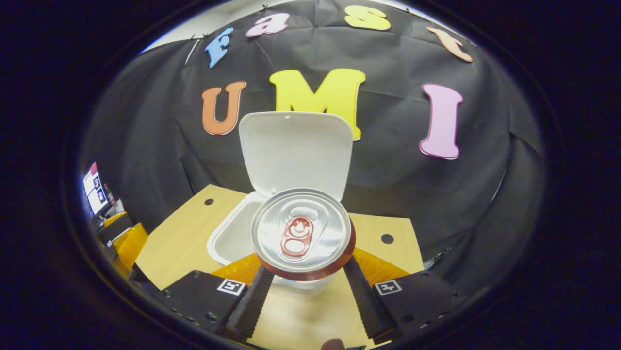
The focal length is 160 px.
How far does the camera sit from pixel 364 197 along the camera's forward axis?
1.942 feet

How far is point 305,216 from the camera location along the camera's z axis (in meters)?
0.09

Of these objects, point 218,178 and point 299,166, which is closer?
point 299,166

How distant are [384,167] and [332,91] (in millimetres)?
348

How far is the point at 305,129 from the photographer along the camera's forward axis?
0.22m

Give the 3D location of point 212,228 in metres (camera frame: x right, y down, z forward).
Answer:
(-0.414, 0.226, 0.523)

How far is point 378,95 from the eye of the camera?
39.3 cm

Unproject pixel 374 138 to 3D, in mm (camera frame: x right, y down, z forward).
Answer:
(210, -157, 465)

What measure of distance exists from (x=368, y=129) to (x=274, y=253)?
19.48 inches

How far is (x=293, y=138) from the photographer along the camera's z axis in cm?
23.0

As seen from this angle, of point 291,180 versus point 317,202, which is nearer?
point 317,202

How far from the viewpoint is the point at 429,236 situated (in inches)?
21.75

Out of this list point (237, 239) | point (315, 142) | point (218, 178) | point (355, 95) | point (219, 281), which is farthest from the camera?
point (218, 178)

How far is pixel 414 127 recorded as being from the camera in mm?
391

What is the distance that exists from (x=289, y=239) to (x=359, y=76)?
21.62 inches

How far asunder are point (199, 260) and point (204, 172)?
1.972 ft

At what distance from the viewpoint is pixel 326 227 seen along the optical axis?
88 millimetres

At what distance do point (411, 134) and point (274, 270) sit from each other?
53.4cm

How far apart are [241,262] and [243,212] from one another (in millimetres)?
194

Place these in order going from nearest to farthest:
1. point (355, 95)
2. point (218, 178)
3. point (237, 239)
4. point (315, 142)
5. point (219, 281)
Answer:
point (219, 281) < point (315, 142) < point (237, 239) < point (355, 95) < point (218, 178)

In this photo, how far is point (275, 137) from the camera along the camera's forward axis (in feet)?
0.77

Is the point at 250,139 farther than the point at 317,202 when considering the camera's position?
Yes

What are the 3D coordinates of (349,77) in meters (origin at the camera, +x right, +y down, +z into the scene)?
(0.127, -0.389, 0.390)
